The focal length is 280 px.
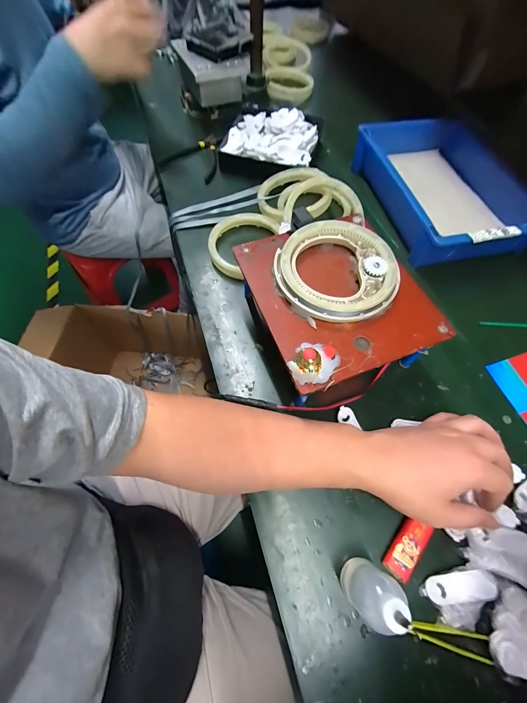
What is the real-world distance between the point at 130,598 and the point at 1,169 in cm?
72.0

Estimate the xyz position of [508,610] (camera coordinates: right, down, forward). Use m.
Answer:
(0.218, 0.231, 0.250)

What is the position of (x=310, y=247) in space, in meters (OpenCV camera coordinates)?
(0.055, -0.123, 0.334)

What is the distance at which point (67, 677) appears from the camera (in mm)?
226

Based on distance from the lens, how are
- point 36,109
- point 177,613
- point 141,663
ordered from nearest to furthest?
point 141,663, point 177,613, point 36,109

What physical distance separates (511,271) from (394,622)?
0.54 m

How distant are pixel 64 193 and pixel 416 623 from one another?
3.115 ft

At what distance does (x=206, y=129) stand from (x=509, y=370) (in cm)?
75.3

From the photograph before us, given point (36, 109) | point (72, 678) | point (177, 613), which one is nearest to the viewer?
point (72, 678)

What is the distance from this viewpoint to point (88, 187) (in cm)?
69.3

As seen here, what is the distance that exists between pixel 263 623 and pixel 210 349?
1.316ft

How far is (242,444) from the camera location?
0.872ft

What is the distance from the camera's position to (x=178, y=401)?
29.1 centimetres

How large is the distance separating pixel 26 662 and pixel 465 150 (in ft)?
2.98

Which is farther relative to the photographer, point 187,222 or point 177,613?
point 187,222

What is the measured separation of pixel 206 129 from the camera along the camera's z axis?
2.102ft

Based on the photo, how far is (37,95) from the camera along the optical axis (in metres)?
0.40

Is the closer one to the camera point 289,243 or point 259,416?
point 259,416

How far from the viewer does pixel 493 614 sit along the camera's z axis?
25.2 centimetres

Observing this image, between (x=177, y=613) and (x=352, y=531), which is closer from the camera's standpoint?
(x=352, y=531)

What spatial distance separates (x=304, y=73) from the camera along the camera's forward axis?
0.71 meters

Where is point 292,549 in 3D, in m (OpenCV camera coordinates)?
(0.029, 0.196, 0.278)

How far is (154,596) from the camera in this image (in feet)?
1.07
